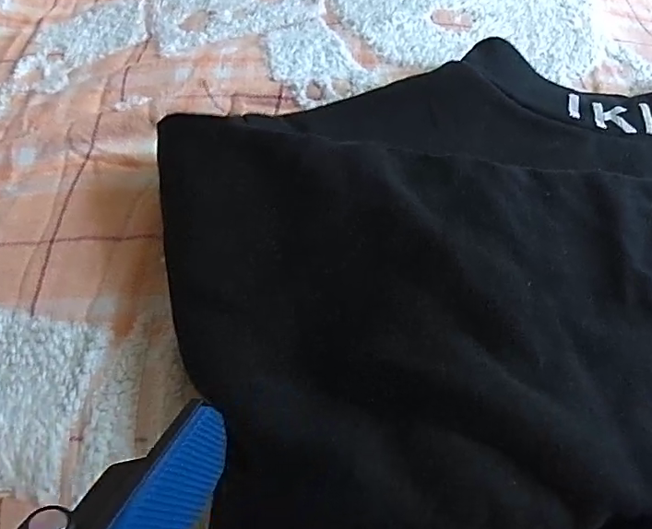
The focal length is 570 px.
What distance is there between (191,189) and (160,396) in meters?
0.067

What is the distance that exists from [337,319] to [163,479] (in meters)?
0.082

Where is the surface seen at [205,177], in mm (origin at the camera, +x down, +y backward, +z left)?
(-28, -185, 41)

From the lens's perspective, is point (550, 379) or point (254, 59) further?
point (254, 59)

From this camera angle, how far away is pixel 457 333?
158mm

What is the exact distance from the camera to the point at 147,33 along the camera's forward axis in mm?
286

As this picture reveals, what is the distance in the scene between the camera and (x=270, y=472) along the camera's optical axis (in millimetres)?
135

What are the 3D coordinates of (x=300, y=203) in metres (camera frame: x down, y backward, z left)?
(-0.019, -0.182, 0.008)

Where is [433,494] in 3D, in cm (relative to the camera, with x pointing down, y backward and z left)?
(5.5, -12.6, -2.4)

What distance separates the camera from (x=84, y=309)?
18.8cm

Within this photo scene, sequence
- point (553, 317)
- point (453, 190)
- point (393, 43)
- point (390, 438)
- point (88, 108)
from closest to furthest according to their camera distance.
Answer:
point (390, 438)
point (553, 317)
point (453, 190)
point (88, 108)
point (393, 43)

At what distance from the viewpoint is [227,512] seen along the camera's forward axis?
0.440 ft

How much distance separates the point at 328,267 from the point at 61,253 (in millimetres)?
106

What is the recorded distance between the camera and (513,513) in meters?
0.124

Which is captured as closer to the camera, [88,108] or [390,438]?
[390,438]

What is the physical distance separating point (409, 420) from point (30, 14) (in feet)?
1.075

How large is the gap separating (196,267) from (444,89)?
12.9cm

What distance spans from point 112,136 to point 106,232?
5.2cm

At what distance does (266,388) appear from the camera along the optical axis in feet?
0.494

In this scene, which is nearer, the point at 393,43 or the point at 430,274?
the point at 430,274

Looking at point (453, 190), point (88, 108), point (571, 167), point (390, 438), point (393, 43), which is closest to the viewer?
point (390, 438)

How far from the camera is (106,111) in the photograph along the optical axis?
0.800ft

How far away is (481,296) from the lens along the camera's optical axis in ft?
0.541
